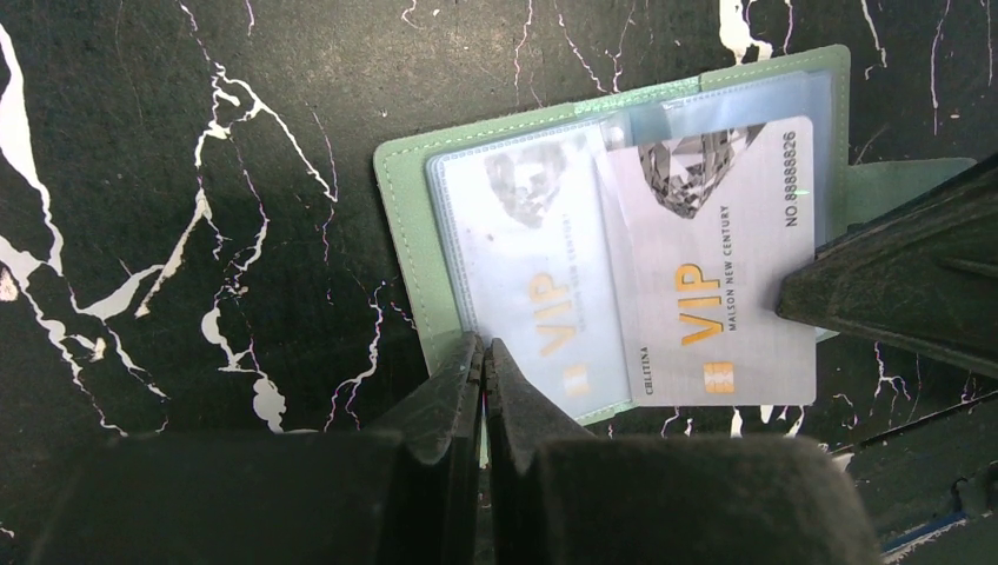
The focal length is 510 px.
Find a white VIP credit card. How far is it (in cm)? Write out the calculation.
Position in the image: (712, 191)
Edge pixels: (614, 262), (809, 260)
Span in pixels = sqrt((809 - 614)**2 + (262 - 260)**2) = 195 px
Actual span ~ 5.2 cm
Depth = focal length * actual span / span in pixels = 510 * 5.2 / 195 = 13.6 cm
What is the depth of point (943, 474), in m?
0.251
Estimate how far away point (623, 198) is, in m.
0.146
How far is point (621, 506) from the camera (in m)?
0.031
